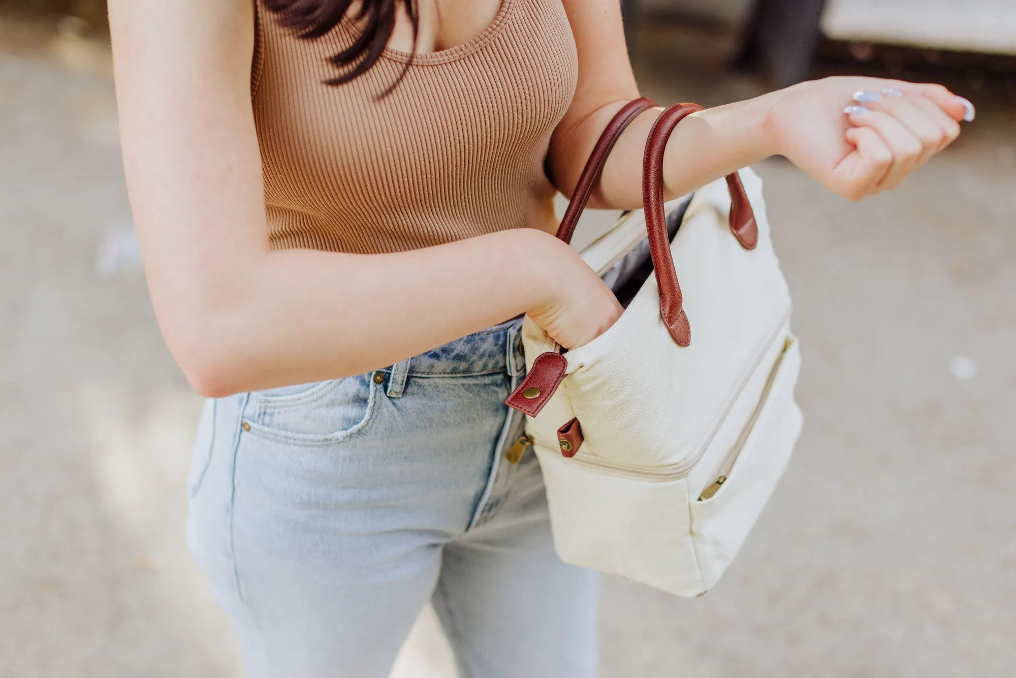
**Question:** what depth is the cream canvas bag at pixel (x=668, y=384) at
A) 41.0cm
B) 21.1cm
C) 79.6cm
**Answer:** C

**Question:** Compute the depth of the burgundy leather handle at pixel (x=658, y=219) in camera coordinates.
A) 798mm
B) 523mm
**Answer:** A

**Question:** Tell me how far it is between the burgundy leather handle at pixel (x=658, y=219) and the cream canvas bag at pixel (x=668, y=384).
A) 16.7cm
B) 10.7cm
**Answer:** B

